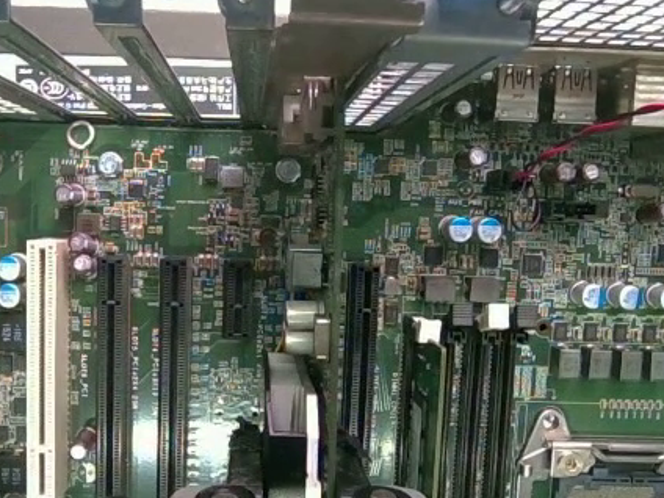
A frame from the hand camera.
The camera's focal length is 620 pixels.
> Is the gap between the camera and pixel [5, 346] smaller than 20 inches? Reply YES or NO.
YES
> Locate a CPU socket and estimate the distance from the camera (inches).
[625, 495], 8.7 inches
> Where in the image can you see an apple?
I can't answer that: there isn't an apple in the photo.
